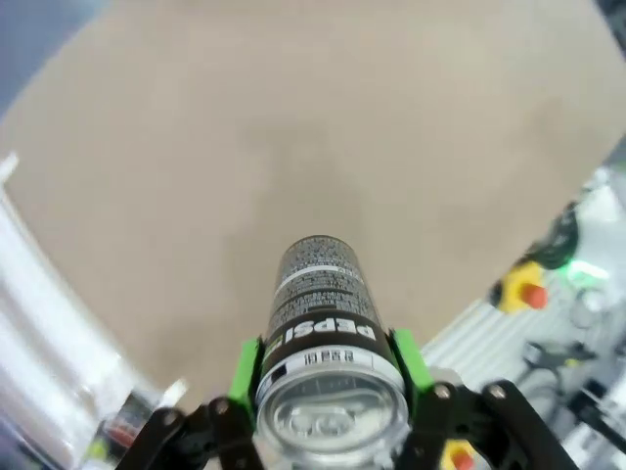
Less than 0.3 metres between the lens and the can at pixel column 326, row 307? Reply YES or NO. YES.
Say the depth of the point at column 327, row 83. Give it in m. ~0.356 metres.
0.8 metres: is the point at column 392, row 186 farther than that from the camera? Reply YES or NO. NO.
Give me the depth of the point at column 555, row 340. Give it in m. ~0.629 metres.
From the camera, how far is the point at column 137, row 117? Give it in m. ~0.332 metres.
For this image, determine the depth of the point at column 295, row 49. Give it in m. ~0.344 metres.
Compute the depth of the point at column 462, row 248 in camera coordinates. Give it in m. ~0.410 metres.
